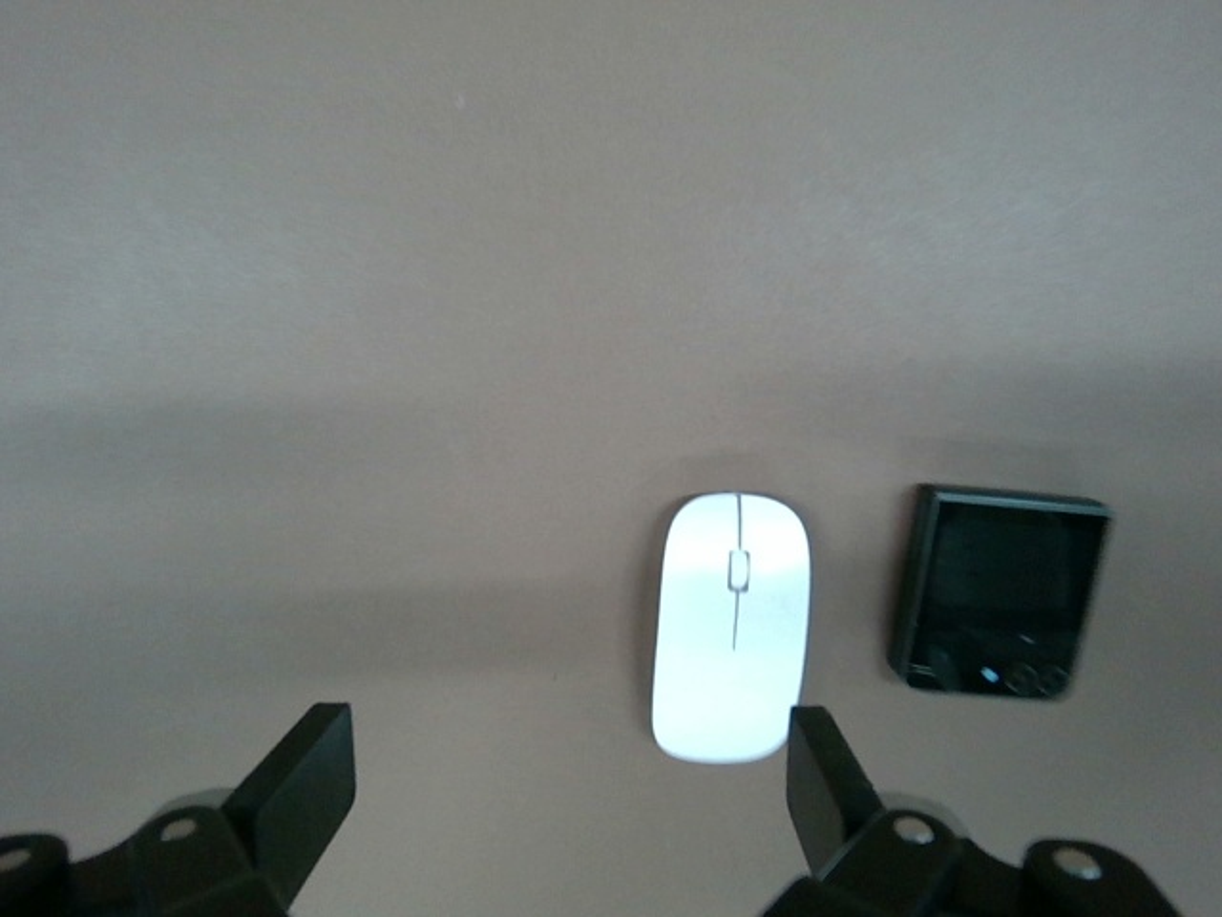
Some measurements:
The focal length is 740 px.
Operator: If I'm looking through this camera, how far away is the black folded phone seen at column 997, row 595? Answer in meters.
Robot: 0.291 meters
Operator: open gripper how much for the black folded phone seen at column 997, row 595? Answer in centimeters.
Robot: 7.6 centimeters
